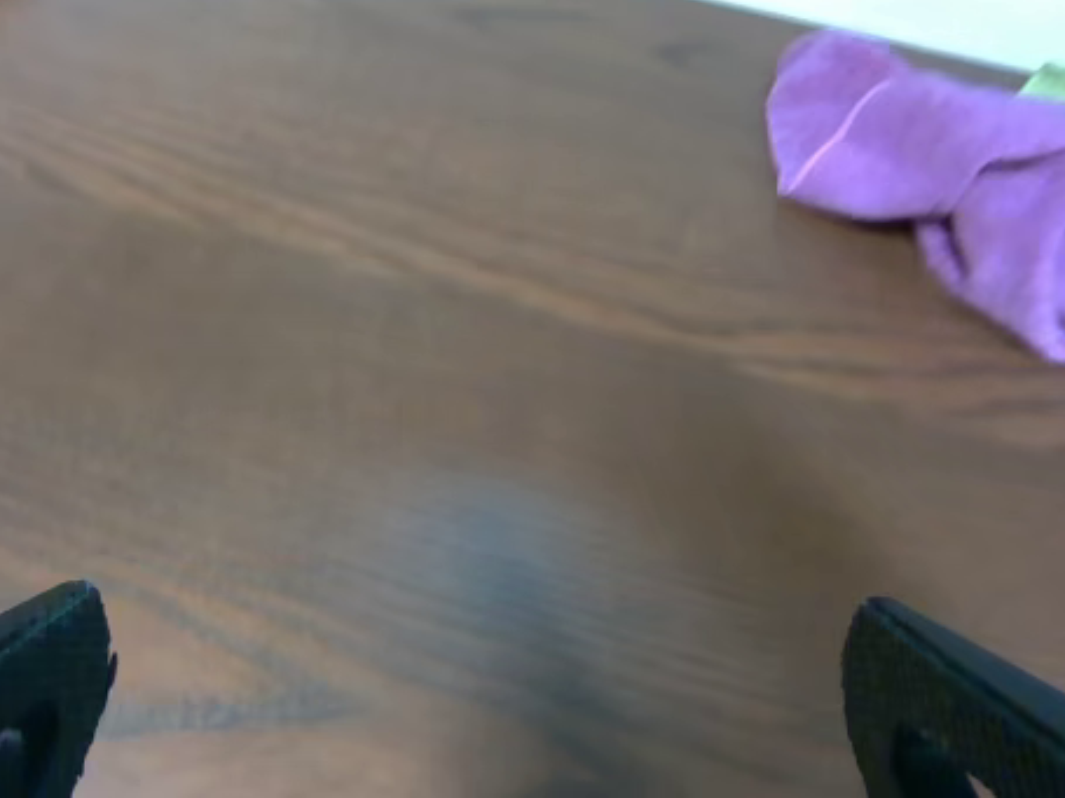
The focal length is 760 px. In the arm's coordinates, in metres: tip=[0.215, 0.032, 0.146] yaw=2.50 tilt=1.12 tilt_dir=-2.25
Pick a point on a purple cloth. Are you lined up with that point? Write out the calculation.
Purple cloth: pixel (1063, 197)
Spot straight below the gripper: below the image
Error right in the image ~ 0.268 m
Error up in the image ~ 0.241 m
Image right, in the arm's axes = (cos(yaw), sin(yaw)) = (cos(2.50), sin(2.50)) = (-0.801, 0.598)
Image up, in the arm's axes = (-sin(yaw), cos(yaw)) = (-0.598, -0.801)
Move = error right * image right + error up * image up = 0.268 * (-0.801, 0.598) + 0.241 * (-0.598, -0.801) = (-0.359, -0.033) m
New position = tip + move = (0.215, 0.032) + (-0.359, -0.033) = (-0.144, -0.001) m
Length of the move = sqrt((-0.359)**2 + (-0.033)**2) = 0.361 m
Lined up (within 0.02 m)? 0.361 >= 0.02, so no
